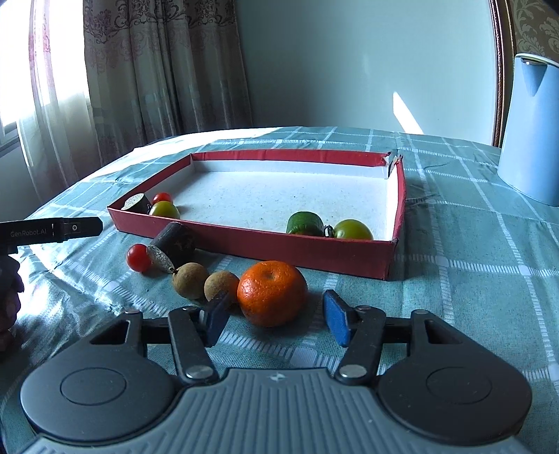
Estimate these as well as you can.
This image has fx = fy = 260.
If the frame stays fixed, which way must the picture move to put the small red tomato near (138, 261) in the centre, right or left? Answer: Right
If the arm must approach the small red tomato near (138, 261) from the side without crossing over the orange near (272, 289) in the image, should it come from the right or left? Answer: Left
